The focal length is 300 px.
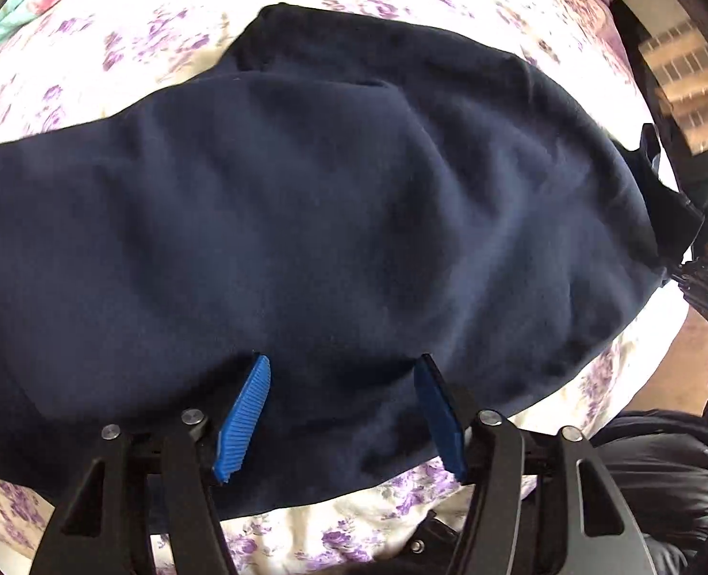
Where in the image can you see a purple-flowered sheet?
(81,64)

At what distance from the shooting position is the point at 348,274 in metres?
0.110

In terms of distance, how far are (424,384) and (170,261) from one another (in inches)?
4.04

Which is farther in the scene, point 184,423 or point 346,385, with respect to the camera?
point 346,385

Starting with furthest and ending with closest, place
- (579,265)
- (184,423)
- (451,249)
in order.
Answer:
1. (579,265)
2. (451,249)
3. (184,423)

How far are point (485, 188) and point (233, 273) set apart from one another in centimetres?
11.6

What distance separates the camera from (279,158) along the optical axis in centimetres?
10.4

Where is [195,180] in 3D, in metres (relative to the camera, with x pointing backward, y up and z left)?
(-0.096, 0.041, 0.060)

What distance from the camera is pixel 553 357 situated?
0.443 feet

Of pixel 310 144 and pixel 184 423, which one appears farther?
pixel 310 144

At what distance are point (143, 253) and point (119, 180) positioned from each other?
35 millimetres

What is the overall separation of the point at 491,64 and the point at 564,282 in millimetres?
140

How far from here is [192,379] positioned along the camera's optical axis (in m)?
0.093

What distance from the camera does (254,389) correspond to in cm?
8.9

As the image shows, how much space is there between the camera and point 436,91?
0.414ft

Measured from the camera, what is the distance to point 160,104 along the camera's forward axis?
0.300ft

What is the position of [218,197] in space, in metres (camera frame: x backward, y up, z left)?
(-0.099, 0.034, 0.051)

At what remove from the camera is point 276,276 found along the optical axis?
10.5cm
